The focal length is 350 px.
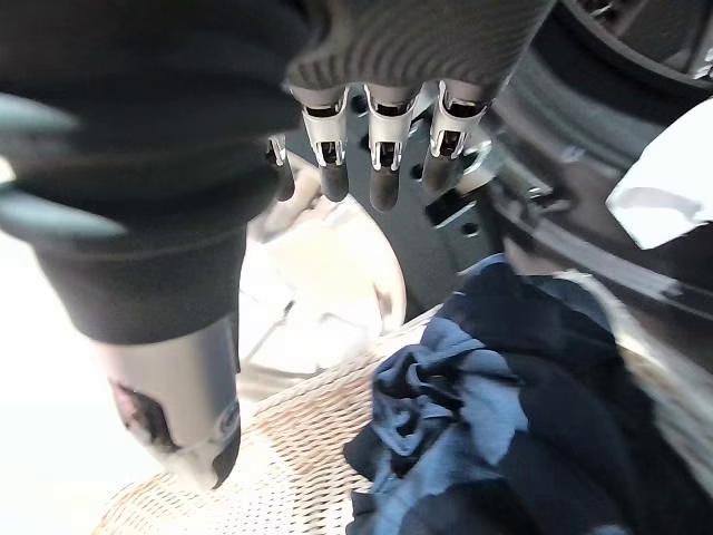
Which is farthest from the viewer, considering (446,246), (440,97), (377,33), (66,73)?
(446,246)

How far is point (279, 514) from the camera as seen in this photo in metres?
0.281

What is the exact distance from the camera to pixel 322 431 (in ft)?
0.994

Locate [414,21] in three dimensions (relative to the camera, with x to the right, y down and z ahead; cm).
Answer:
(1.3, -4.4, 5.9)

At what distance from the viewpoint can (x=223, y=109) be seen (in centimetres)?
4.8

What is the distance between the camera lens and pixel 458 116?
0.121 metres

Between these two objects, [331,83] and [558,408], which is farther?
[558,408]

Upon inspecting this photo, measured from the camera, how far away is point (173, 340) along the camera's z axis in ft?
0.214

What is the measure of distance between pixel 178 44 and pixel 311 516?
30.0cm

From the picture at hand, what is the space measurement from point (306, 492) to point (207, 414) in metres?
0.246

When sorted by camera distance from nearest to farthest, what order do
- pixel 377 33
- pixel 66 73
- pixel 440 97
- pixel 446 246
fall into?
pixel 66 73 → pixel 377 33 → pixel 440 97 → pixel 446 246

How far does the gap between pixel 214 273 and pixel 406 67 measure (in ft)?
0.179

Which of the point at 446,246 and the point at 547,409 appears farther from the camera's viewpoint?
the point at 446,246

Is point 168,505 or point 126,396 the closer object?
point 126,396

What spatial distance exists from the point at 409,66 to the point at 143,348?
74 mm

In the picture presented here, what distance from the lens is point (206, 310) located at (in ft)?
0.215

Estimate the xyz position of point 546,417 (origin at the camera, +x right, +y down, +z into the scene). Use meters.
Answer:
(0.076, 0.049, 0.130)

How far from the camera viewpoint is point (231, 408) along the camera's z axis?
8.2 centimetres

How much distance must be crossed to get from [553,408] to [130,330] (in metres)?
0.139

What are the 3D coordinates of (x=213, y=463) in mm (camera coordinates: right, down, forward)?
(-30, 42, 83)

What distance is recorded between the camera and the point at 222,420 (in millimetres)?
81

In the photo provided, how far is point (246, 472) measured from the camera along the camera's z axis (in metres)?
0.331
